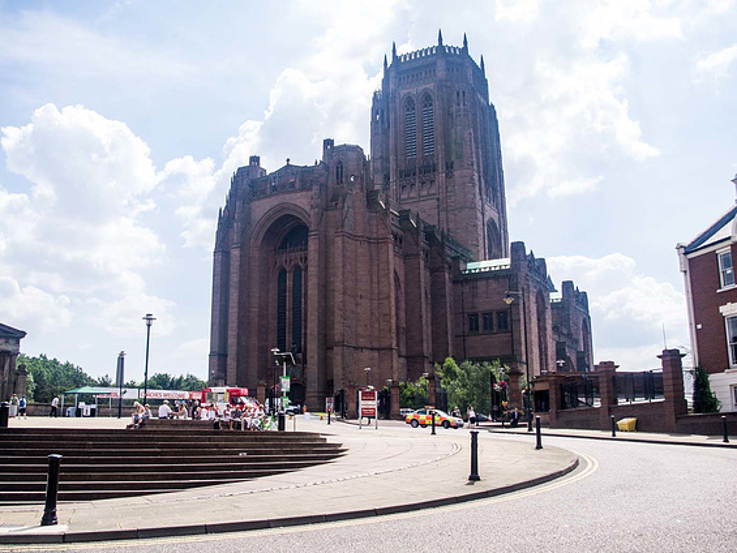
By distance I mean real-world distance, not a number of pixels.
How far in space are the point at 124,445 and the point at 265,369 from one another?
5447cm

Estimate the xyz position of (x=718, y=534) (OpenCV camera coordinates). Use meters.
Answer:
(3.79, 2.79, 7.95)

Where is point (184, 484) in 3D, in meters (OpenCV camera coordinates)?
(-3.58, 4.05, 14.03)

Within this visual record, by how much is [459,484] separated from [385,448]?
9.16m

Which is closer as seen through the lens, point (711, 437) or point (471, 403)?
point (711, 437)

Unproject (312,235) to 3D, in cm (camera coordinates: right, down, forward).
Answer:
(-509, -372, 6552)

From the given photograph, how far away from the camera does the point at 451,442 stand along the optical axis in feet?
80.0

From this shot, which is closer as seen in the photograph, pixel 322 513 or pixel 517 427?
pixel 322 513

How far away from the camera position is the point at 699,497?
10.6 m

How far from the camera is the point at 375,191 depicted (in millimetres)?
68848

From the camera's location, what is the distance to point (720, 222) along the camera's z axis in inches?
1263

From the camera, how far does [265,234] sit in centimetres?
7090

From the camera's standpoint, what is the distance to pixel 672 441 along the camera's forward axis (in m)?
23.6

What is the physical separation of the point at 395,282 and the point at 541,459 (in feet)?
179

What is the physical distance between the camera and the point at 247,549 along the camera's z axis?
801 cm

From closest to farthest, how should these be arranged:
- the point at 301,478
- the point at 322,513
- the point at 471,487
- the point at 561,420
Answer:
1. the point at 322,513
2. the point at 471,487
3. the point at 301,478
4. the point at 561,420

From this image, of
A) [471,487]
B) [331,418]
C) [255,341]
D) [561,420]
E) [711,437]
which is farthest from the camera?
[255,341]

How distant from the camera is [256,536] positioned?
8.91m

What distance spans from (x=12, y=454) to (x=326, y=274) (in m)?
51.8

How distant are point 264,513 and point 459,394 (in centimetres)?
4870

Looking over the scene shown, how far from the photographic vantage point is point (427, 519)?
9.80m

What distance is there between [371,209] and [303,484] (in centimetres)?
5511

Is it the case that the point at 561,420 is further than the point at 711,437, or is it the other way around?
the point at 561,420
